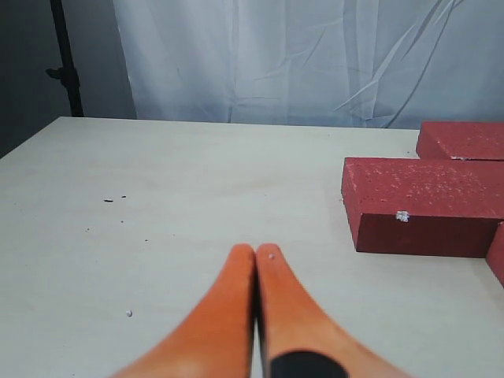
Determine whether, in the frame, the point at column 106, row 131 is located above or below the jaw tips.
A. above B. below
A. above
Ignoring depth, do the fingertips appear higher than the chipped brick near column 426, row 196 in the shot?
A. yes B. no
B. no
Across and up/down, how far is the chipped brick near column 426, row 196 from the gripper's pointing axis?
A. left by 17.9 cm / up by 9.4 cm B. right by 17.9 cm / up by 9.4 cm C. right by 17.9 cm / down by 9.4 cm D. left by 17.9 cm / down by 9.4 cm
C. right by 17.9 cm / down by 9.4 cm
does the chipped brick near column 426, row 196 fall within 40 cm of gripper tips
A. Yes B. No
A. Yes
